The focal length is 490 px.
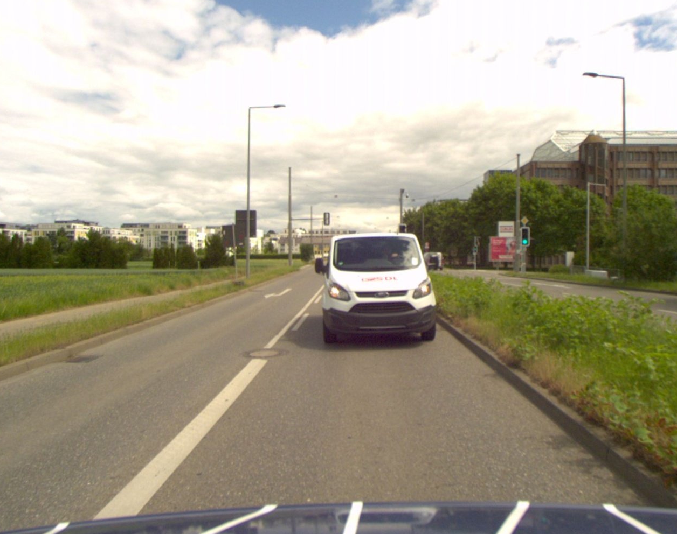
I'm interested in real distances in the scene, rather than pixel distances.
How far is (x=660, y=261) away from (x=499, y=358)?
17875mm

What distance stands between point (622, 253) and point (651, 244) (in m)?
2.04

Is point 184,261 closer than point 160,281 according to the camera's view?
No

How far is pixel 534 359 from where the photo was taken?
230 inches

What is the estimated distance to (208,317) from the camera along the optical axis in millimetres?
13703

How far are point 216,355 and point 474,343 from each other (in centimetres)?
433

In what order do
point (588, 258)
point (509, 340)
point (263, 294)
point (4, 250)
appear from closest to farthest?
point (509, 340), point (263, 294), point (588, 258), point (4, 250)

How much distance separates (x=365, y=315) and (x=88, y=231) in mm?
67720

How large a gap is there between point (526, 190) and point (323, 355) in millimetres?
64364

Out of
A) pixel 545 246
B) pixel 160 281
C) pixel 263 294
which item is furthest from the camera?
pixel 545 246

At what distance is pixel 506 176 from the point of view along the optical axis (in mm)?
70604

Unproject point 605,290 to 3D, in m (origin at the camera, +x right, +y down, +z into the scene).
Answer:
(11.32, 1.01, 20.26)

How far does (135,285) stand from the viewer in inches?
1187

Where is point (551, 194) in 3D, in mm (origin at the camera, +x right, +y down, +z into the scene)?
(29833, -10182, 66948)

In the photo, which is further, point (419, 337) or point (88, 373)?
point (419, 337)

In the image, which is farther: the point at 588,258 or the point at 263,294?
the point at 588,258

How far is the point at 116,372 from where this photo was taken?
7.55 m

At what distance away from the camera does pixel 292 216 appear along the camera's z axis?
52362 mm

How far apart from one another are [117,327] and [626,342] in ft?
30.4

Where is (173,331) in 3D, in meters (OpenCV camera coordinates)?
(-3.75, 1.46, 11.44)

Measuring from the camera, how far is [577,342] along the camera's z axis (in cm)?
593

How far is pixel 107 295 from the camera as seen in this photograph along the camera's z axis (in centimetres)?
2599

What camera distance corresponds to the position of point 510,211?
67169 millimetres
